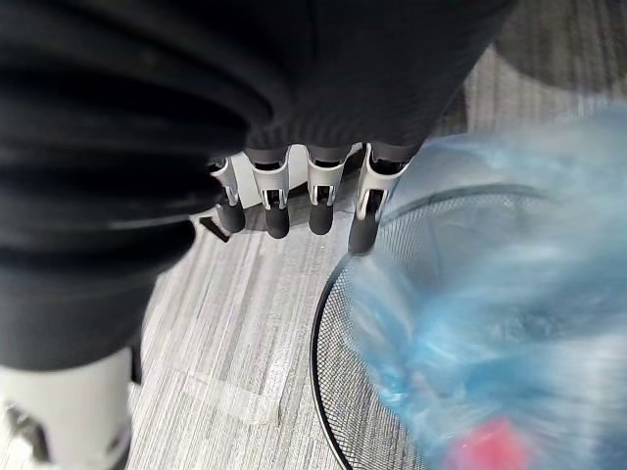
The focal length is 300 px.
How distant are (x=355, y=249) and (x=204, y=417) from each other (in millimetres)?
705

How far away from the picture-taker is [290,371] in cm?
57.6

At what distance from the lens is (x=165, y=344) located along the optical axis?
0.89m

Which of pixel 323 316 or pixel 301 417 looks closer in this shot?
pixel 323 316

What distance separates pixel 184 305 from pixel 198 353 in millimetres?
179

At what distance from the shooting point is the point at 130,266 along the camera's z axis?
62mm

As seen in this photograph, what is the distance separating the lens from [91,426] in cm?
8.0

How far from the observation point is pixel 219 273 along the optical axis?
0.85 metres

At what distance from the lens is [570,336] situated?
0.18 metres

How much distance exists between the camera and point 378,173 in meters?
0.12

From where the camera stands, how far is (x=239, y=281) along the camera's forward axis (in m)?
0.78

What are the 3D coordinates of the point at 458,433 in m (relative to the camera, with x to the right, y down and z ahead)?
(0.093, 0.112, 0.179)

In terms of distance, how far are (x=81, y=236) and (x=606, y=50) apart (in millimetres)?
640

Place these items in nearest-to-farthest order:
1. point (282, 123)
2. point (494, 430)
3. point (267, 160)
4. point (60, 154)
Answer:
point (60, 154) → point (282, 123) → point (267, 160) → point (494, 430)

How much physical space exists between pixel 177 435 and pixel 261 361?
31.0 centimetres

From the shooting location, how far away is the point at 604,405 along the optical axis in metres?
0.15

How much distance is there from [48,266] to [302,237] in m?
0.64

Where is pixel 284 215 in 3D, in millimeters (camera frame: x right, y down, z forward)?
(-10, -17, 160)

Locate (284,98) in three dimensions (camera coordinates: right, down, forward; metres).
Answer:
(-0.004, -0.031, 0.062)

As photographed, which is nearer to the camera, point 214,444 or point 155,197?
point 155,197

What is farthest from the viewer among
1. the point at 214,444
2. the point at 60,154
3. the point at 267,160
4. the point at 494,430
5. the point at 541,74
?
the point at 214,444

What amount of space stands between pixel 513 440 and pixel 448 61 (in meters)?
0.20

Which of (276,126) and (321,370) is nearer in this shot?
(276,126)
